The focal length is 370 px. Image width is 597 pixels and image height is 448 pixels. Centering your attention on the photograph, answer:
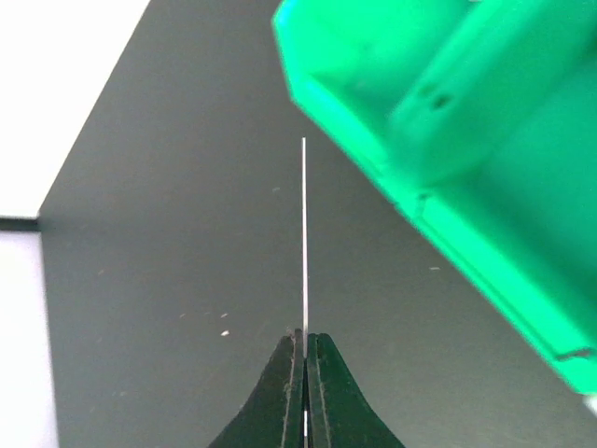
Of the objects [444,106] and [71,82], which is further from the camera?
[71,82]

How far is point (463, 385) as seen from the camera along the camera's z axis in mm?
213

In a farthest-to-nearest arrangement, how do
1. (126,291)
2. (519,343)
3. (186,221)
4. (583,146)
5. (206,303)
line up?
(126,291), (186,221), (206,303), (519,343), (583,146)

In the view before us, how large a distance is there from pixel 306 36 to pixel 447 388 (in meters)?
0.232

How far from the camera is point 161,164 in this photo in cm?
46.7

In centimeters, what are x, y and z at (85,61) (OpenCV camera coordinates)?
(-33.8, -26.4, 58.2)

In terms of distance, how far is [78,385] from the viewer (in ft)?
2.094

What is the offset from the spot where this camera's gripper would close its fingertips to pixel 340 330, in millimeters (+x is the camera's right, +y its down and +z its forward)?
(31, 46, 177)

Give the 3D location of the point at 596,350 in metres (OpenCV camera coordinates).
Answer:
(0.117, 0.049, 0.140)

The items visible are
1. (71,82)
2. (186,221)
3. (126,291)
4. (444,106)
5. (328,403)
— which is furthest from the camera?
(71,82)

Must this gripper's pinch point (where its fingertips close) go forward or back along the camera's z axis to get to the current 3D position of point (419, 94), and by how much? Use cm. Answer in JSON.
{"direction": "forward", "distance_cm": 5.8}

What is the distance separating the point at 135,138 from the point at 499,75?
49.3 centimetres

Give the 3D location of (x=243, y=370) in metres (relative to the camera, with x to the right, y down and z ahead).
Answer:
(-0.048, 0.137, 0.344)

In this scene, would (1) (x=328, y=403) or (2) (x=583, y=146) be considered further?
(2) (x=583, y=146)

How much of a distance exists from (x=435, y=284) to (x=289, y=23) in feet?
0.594

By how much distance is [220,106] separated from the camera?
38.8cm

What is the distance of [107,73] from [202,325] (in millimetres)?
484

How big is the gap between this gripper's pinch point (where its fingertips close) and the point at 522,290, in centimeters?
11.6

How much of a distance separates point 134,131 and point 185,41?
15.5cm

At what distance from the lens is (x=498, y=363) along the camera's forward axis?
0.659 ft

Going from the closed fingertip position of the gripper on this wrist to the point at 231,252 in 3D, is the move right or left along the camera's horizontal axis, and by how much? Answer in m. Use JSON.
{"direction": "left", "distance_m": 0.065}

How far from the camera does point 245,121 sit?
357 millimetres

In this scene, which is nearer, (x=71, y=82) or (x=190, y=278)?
(x=190, y=278)

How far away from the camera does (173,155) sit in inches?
17.65

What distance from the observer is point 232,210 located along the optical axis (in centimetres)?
36.5

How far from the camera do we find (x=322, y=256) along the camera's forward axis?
287 millimetres

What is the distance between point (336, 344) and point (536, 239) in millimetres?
153
